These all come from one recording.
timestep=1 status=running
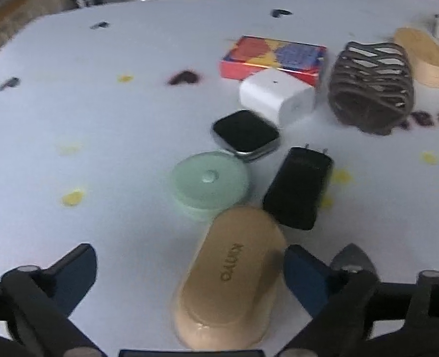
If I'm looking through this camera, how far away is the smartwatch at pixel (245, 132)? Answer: about 253 mm
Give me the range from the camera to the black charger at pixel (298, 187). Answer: about 203 mm
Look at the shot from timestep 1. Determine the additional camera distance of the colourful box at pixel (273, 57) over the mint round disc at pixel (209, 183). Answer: about 96 mm
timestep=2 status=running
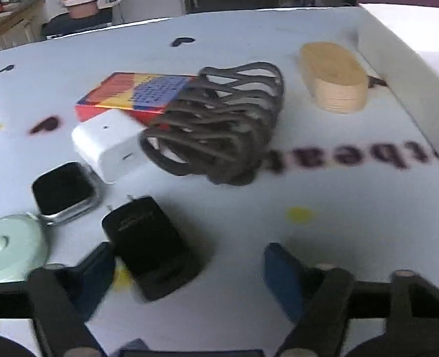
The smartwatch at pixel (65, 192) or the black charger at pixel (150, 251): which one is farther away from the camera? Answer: the smartwatch
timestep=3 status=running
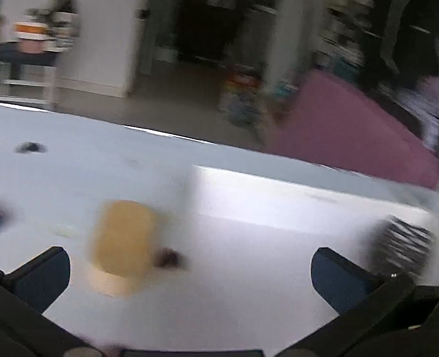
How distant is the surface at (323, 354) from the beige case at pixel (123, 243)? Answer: about 220 mm
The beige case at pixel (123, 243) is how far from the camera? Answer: about 263 mm
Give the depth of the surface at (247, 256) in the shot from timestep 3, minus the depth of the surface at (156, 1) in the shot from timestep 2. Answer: -2165 mm
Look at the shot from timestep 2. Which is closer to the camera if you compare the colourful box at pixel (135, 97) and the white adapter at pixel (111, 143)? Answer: the white adapter
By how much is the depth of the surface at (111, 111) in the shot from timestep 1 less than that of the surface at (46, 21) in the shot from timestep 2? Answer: 2115 mm
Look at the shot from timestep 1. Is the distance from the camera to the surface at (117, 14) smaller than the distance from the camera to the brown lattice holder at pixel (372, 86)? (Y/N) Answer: N
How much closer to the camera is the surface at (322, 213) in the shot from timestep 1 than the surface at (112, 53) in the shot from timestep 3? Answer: 2320 mm
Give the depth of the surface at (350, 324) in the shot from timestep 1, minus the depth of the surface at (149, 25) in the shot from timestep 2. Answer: -400 mm
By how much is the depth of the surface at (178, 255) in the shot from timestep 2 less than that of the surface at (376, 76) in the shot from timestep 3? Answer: 891 mm
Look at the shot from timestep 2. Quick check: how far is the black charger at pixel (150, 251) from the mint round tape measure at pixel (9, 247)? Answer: about 81 mm
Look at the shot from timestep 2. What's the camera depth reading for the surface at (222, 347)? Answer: about 138 mm
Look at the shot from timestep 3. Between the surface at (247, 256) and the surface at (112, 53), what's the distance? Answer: about 2560 mm
